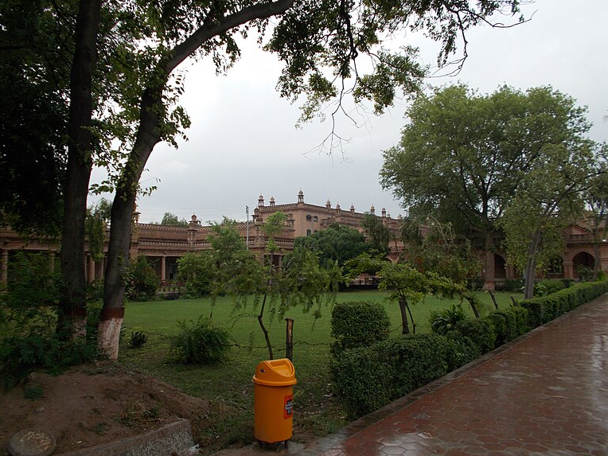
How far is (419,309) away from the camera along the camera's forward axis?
20.6 m

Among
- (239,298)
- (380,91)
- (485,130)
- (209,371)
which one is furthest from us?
(485,130)

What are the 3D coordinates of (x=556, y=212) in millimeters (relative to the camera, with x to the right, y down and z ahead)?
(11009, -656, 18955)

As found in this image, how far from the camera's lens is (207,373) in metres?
8.45

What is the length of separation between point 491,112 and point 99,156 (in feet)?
97.0

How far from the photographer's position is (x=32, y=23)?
7.49 meters

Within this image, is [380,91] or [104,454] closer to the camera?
[104,454]

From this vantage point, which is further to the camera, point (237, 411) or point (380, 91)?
point (380, 91)

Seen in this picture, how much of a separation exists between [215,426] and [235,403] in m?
0.97

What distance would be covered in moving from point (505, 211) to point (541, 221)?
3.19 m

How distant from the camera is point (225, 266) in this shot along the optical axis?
6.60 metres

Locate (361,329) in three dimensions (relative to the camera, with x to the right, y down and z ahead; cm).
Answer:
(98, 171, 737)

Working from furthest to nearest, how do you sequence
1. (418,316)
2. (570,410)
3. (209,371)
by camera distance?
(418,316), (209,371), (570,410)

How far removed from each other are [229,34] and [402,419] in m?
7.88

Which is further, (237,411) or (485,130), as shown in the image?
(485,130)

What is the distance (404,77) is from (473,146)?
75.0ft

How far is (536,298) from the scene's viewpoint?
15.7 metres

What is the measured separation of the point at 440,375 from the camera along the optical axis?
293 inches

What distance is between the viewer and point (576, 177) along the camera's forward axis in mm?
17550

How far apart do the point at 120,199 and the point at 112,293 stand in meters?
1.53

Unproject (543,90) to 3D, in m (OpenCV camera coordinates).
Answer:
(16.52, -9.51, 30.06)

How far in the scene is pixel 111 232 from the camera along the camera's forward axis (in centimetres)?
714

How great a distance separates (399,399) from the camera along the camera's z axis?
6173 mm
